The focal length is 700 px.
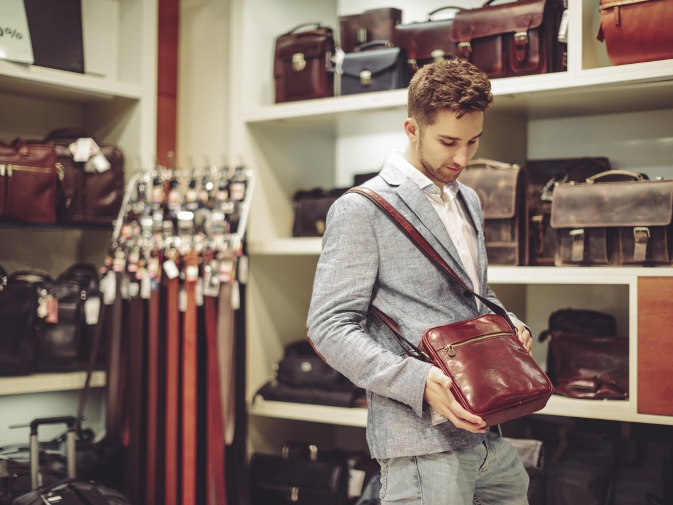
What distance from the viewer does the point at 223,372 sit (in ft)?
9.57

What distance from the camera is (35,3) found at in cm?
304

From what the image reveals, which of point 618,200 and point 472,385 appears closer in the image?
point 472,385

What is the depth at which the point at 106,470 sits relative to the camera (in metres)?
2.95

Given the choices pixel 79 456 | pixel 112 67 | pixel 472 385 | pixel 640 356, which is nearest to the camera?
pixel 472 385

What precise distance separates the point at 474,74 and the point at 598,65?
1.36 metres

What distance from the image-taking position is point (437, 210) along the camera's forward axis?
71.6 inches

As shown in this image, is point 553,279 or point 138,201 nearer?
point 553,279

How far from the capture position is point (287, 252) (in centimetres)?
303

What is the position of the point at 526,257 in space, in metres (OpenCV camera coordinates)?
(0.72, 0.02, 2.65)

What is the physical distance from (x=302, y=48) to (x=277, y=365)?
4.63 feet

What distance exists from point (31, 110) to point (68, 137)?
46 cm

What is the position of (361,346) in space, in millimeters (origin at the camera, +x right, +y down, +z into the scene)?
(56, 214, 1602)

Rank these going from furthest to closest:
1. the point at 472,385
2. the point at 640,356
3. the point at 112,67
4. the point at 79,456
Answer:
1. the point at 112,67
2. the point at 79,456
3. the point at 640,356
4. the point at 472,385

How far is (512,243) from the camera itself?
8.66ft

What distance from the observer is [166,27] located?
375 cm

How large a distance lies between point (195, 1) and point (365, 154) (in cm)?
120

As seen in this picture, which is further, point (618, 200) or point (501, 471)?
point (618, 200)

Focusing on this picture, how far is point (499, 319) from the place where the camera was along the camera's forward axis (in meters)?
1.75

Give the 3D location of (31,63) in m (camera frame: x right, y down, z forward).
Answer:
(-1.29, -0.80, 3.00)

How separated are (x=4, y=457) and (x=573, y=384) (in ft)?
7.21

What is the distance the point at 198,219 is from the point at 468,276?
1.58 metres

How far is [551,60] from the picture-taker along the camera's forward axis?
261 centimetres
